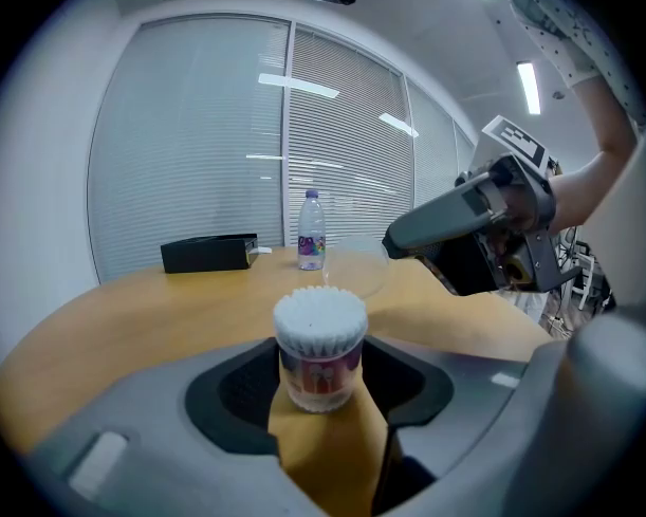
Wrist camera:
- Need to know if the spot at (198, 277) is further from the camera than the spot at (299, 170). Reply YES or NO.
- NO
- Which is the far one, the spot at (181, 211) or the spot at (333, 338)?
- the spot at (181, 211)
- what depth is the upright cotton swab container at
- 6.4 cm
